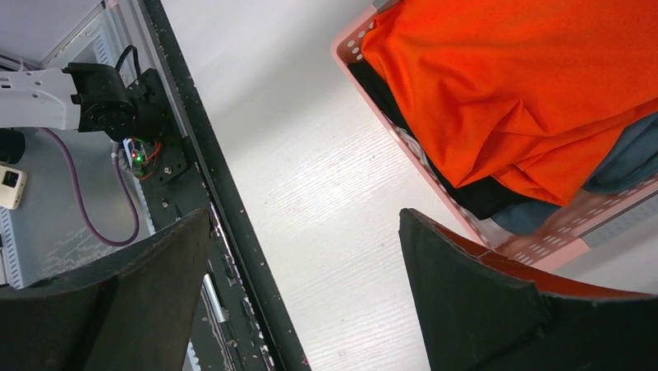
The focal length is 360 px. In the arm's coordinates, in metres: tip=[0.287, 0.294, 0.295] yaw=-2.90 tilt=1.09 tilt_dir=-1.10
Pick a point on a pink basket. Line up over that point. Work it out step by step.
Pink basket: pixel (545, 249)
Where the gripper would land: (401, 224)
Offset right in the image ≈ 0.129 m
Offset up in the image ≈ -0.023 m
Image right, in the arm's axes = (cos(yaw), sin(yaw)) = (cos(-2.90), sin(-2.90)) = (-0.971, -0.239)
Image up, in the arm's axes = (-sin(yaw), cos(yaw)) = (0.239, -0.971)
Move = offset right · image right + offset up · image up = 0.129 · (-0.971, -0.239) + (-0.023) · (0.239, -0.971) = (-0.131, -0.008) m
Target = tip + move = (0.287, 0.294) + (-0.131, -0.008) = (0.156, 0.286) m
Distance to move = √((-0.131)² + (-0.008)²) = 0.131 m
Lined up already (within 0.02 m)? 0.131 ≥ 0.02, so no
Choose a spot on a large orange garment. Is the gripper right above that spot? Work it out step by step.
Large orange garment: pixel (513, 57)
Where the gripper would land: (401, 224)
Offset right in the image ≈ 0.111 m
Offset up in the image ≈ 0.132 m
Image right, in the arm's axes = (cos(yaw), sin(yaw)) = (cos(-2.90), sin(-2.90)) = (-0.971, -0.239)
Image up, in the arm's axes = (-sin(yaw), cos(yaw)) = (0.239, -0.971)
Move = offset right · image right + offset up · image up = 0.111 · (-0.971, -0.239) + 0.132 · (0.239, -0.971) = (-0.076, -0.155) m
Target = tip + move = (0.287, 0.294) + (-0.076, -0.155) = (0.211, 0.139) m
Distance to move = √((-0.076)² + (-0.155)²) = 0.173 m
Lined up (within 0.02 m)? 0.173 ≥ 0.02, so no
